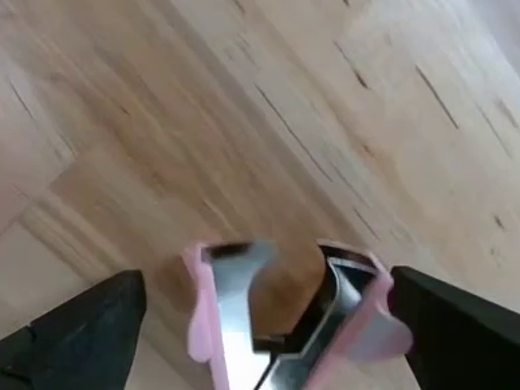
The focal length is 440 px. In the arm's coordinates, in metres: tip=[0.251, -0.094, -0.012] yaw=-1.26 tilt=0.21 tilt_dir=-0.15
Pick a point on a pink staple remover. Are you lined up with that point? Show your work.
Pink staple remover: pixel (284, 341)
Where the gripper would land: (267, 273)
Error right in the image ≈ 0.002 m
Error up in the image ≈ -0.013 m
Image right, in the arm's axes = (cos(yaw), sin(yaw)) = (cos(-1.26), sin(-1.26)) = (0.306, -0.952)
Image up, in the arm's axes = (-sin(yaw), cos(yaw)) = (0.952, 0.306)
Move = error right * image right + error up * image up = 0.002 * (0.306, -0.952) + (-0.013) * (0.952, 0.306) = (-0.012, -0.006) m
Goal = tip + move = (0.251, -0.094) + (-0.012, -0.006) = (0.239, -0.100) m
Length of the move = sqrt((-0.012)^2 + (-0.006)^2) = 0.013 m
Lined up (within 0.02 m)? 0.013 < 0.02, so yes
